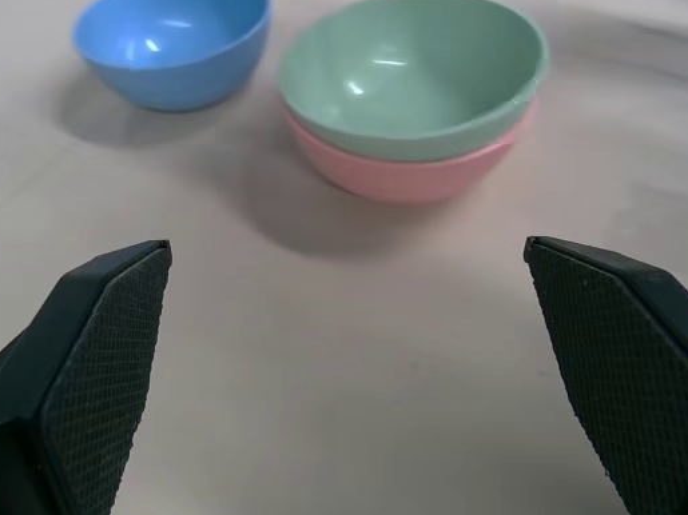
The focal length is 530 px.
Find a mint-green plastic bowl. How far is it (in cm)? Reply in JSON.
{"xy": [412, 75], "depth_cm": 32.8}
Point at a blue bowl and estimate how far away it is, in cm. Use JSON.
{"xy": [174, 40], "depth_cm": 41.0}
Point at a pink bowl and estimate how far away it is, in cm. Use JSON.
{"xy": [394, 182], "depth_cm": 25.0}
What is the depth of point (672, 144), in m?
0.30
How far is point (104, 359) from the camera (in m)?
0.07
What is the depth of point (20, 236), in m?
0.30
